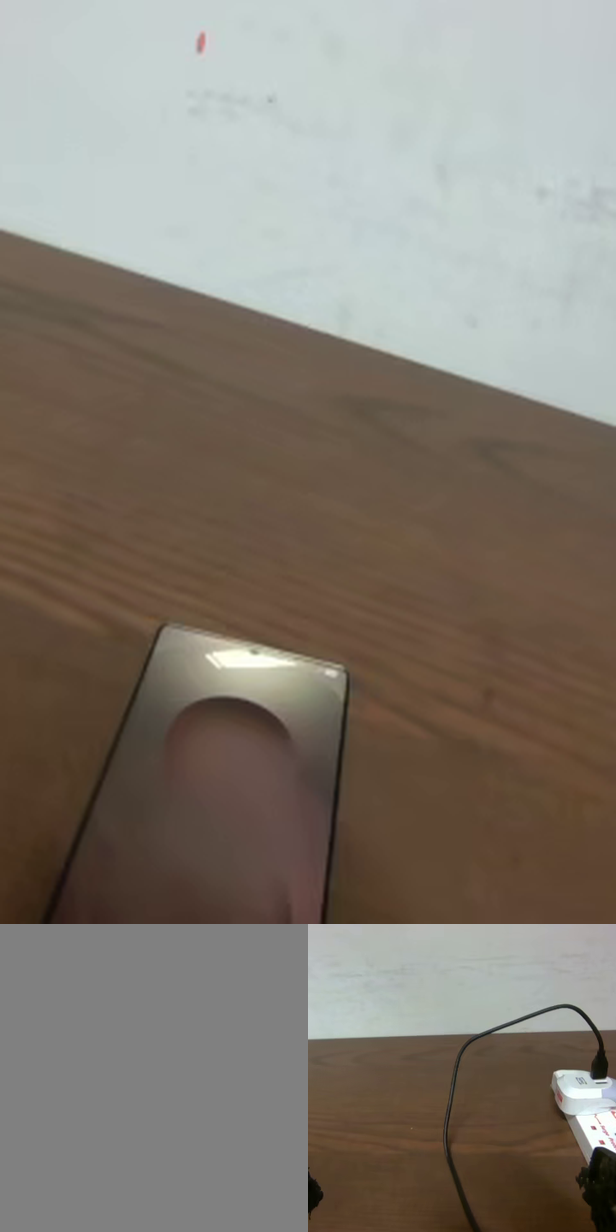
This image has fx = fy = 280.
The forward distance from the fingertips along the gripper's pointing direction to the charger @ (587,1092) is 21.4 cm.
The socket @ (615,1133) is located 26.2 cm from the end effector's fingertips.
The TCP must translate sideways to align with the charger @ (587,1092), by 16.8 cm to the right.
